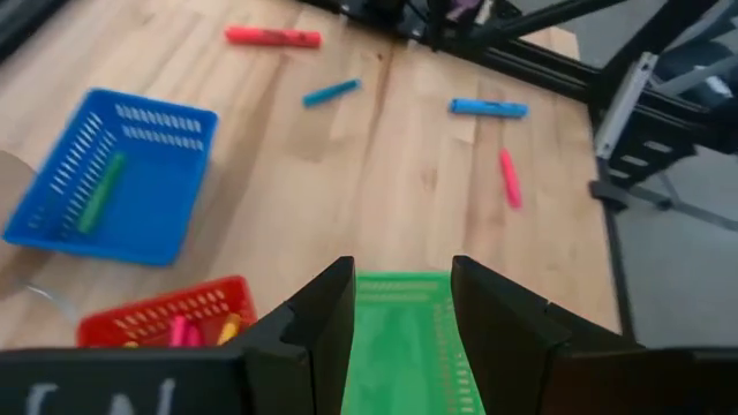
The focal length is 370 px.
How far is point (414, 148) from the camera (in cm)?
47.3
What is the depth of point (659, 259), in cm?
168.6
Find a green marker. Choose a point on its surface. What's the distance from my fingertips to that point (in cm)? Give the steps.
Where the fingertips would meet: pixel (406, 276), depth: about 11.0 cm
Green marker: pixel (100, 193), depth: about 33.9 cm
Ahead = object depth - fingertip depth = 33.9 - 11.0 = 22.9 cm
Right of the fingertips: about -25.9 cm
Down from the fingertips: about -3.5 cm
Straight-line distance = sqrt(ahead^2 + right^2 + down^2) = sqrt(22.9^2 + (-25.9)^2 + (-3.5)^2) = 34.7 cm
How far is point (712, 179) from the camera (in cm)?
206.5
